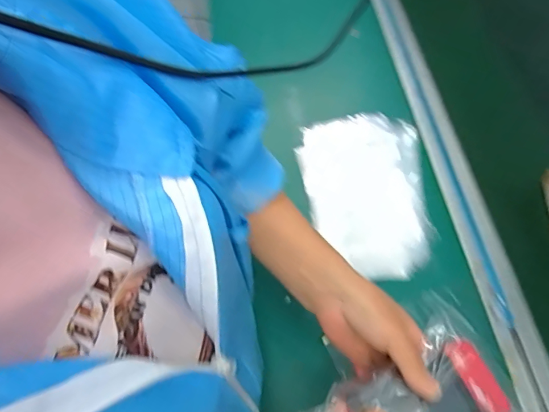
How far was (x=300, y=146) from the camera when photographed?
670mm

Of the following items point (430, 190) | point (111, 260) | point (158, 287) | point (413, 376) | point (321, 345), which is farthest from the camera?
point (430, 190)

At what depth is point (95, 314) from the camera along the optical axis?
19.9cm

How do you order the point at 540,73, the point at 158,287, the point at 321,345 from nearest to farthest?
the point at 158,287 < the point at 321,345 < the point at 540,73

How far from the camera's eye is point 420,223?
1.910 feet

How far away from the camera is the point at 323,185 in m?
0.635

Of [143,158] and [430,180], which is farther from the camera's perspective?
[430,180]

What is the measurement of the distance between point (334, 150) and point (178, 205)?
472 millimetres

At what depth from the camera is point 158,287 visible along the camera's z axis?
22.5cm

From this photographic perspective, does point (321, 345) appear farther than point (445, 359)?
Yes

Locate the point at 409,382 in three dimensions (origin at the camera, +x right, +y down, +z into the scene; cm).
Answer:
(11.0, 14.4, 36.2)

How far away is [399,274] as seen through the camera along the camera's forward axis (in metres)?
0.546

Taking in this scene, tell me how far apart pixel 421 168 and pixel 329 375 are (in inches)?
12.34

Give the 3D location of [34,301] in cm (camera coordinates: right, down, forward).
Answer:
(-10.1, 4.0, 17.4)

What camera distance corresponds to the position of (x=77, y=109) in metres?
0.191

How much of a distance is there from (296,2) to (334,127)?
2.163 feet

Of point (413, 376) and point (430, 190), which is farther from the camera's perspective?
point (430, 190)

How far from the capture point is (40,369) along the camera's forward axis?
16.8 cm

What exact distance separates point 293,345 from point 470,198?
0.312 m

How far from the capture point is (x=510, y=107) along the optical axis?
0.943 m

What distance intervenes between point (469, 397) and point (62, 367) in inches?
12.56

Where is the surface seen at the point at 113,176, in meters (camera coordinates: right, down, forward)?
(-0.080, -0.015, 0.210)

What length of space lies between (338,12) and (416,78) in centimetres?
38.6
